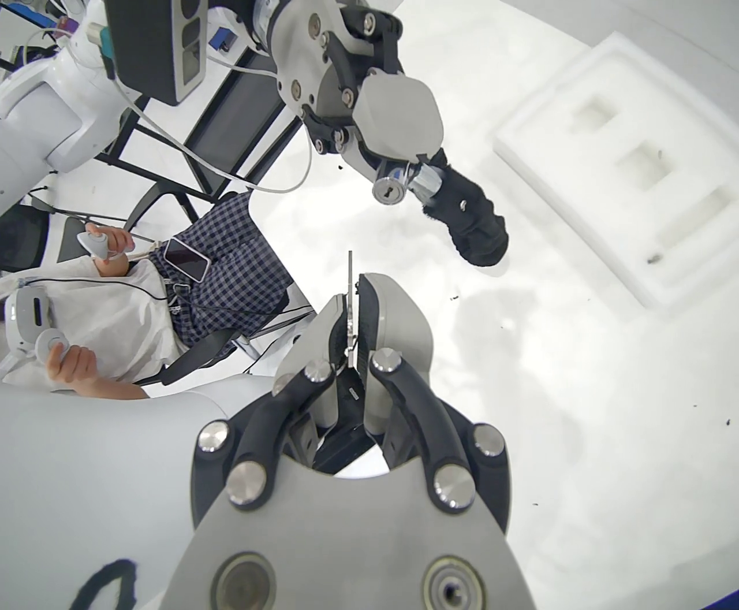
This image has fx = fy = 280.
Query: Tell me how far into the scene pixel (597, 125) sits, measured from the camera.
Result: Close to 32.4 centimeters.
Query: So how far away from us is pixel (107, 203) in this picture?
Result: 231.9 centimeters, roughly.
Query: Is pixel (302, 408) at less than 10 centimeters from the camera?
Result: yes
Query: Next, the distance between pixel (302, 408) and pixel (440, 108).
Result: Roughly 53.3 centimeters in a straight line.
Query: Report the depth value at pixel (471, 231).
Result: The depth is 20.7 centimeters.
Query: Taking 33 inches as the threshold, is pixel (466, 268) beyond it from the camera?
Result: no
